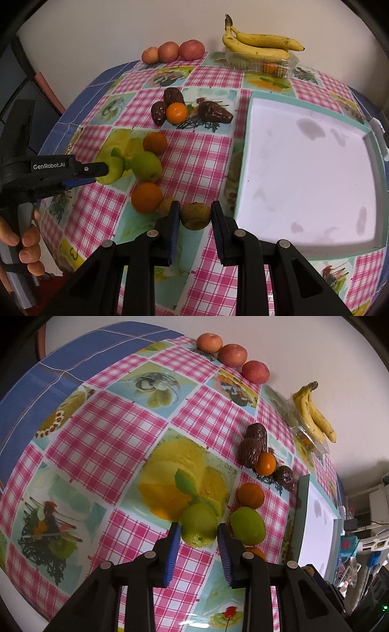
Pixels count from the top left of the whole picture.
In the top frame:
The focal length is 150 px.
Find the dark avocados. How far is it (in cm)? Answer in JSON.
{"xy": [214, 112], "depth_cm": 21.2}
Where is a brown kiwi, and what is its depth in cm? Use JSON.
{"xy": [195, 216], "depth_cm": 10.4}
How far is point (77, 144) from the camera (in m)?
0.290
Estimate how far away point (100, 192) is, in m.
0.211
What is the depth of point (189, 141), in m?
0.223
